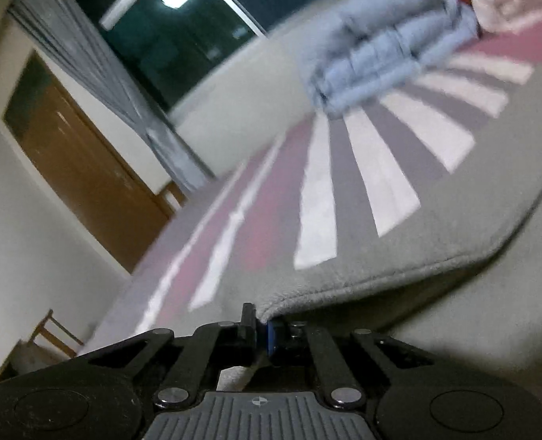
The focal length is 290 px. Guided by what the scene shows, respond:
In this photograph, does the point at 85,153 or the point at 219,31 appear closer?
the point at 219,31

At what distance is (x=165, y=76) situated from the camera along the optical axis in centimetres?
161.2

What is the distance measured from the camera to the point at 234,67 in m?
1.506

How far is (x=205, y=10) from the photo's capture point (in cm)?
137.5

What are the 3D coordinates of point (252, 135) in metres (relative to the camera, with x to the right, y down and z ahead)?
(-0.108, -0.497, 1.670)

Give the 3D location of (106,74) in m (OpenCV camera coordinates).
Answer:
(-0.993, -0.917, 1.423)

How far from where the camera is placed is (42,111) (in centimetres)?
164.8

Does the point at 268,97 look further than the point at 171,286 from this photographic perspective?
Yes

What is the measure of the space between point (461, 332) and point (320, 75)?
0.702 m

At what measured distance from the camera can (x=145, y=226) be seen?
2.026m

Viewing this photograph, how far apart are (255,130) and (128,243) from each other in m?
1.360

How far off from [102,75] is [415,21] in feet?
5.540

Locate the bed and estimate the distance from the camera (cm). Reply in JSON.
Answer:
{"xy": [260, 219], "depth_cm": 52.5}

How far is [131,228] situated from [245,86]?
4.400 ft

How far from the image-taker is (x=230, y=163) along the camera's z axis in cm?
176.6

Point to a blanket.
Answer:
(457, 223)

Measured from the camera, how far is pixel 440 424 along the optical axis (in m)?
0.039

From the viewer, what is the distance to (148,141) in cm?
163.4

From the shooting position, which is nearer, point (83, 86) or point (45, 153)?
point (83, 86)
